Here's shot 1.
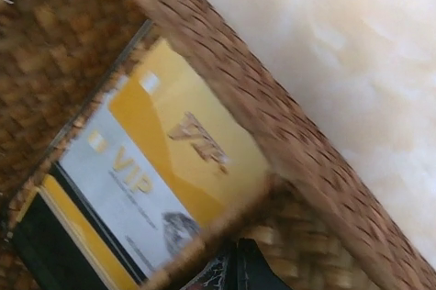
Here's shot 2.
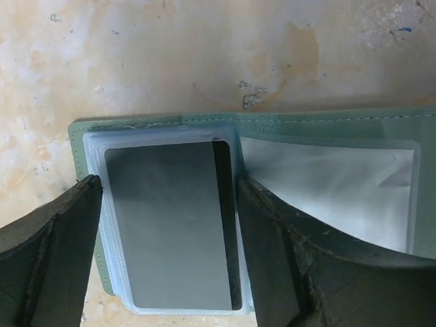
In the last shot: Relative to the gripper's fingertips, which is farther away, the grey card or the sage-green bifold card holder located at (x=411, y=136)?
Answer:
sage-green bifold card holder
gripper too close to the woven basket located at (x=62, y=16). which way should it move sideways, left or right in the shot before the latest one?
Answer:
right
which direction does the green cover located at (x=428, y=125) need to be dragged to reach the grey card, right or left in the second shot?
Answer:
left
